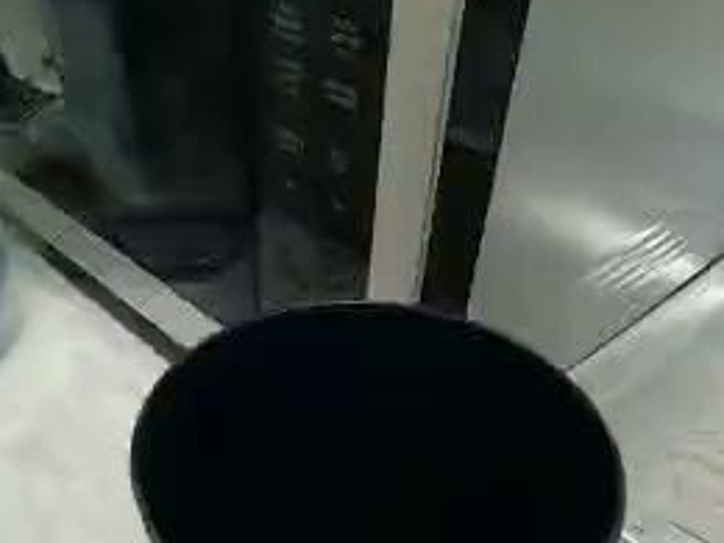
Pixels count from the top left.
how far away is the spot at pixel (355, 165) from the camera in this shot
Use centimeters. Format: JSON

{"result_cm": 22.5}

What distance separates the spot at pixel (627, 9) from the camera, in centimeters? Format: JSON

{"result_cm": 24.5}

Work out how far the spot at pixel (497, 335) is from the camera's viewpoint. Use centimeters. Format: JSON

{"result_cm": 14.9}

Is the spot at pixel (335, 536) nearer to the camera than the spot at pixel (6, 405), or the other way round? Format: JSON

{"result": "spot at pixel (335, 536)"}

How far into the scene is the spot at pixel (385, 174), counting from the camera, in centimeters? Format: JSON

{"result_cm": 21.6}

